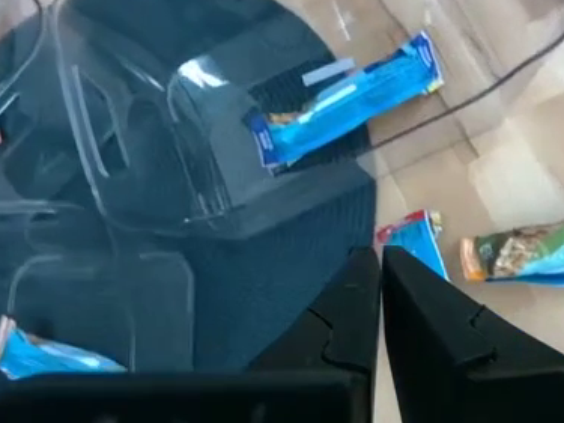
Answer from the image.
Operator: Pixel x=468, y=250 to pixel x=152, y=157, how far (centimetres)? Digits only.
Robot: 22.9
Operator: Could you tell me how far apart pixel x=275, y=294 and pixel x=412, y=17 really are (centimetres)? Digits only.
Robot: 21.8
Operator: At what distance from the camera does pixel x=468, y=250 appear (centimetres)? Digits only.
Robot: 28.7
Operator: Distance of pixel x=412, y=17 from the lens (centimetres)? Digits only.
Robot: 34.0
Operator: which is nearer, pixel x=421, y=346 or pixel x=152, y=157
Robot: pixel x=421, y=346
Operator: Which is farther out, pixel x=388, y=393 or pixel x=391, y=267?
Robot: pixel x=388, y=393
